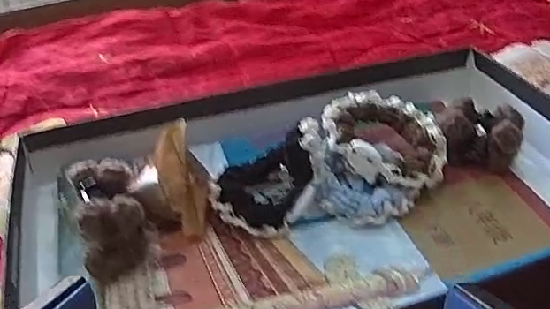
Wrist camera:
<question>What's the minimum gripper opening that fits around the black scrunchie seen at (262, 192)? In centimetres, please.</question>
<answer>Looks like 5.4 cm.</answer>
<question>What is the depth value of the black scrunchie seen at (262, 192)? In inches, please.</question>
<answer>Somewhere near 14.3 in.</answer>
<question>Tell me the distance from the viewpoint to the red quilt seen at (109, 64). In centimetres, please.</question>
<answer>About 54.8 cm from the camera.</answer>
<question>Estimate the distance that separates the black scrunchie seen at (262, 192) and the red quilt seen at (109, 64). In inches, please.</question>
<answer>About 9.7 in.</answer>
